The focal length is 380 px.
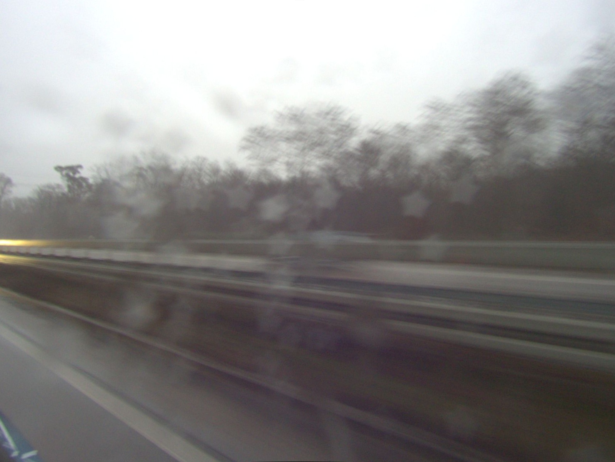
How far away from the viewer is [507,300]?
369 cm

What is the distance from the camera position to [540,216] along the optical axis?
121 inches

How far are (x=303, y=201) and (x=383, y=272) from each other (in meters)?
1.24

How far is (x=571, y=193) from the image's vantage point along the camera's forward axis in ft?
103

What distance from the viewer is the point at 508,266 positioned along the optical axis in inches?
125

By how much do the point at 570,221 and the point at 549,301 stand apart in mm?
863

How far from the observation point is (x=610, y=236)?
282 centimetres

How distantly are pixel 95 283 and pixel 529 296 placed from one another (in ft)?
33.6

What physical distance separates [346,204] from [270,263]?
1434 millimetres

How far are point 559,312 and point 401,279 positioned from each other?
1475 mm

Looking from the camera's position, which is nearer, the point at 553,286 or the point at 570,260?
the point at 570,260

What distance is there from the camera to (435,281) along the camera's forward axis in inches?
151

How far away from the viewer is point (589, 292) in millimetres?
3009

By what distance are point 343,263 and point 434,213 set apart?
30.8m

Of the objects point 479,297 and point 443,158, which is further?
point 443,158

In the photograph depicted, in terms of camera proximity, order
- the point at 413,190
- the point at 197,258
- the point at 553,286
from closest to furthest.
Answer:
the point at 553,286 < the point at 197,258 < the point at 413,190

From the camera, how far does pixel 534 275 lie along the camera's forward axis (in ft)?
9.91

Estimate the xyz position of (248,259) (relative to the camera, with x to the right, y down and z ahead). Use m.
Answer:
(-0.80, 0.37, 5.18)

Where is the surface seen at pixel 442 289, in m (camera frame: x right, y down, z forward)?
(1.42, 0.59, 4.04)

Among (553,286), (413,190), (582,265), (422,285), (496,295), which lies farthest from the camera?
(413,190)

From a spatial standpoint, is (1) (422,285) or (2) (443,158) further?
(2) (443,158)

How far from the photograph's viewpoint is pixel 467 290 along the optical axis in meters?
3.91

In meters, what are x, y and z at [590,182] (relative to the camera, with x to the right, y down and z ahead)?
(24.40, -4.06, 33.41)
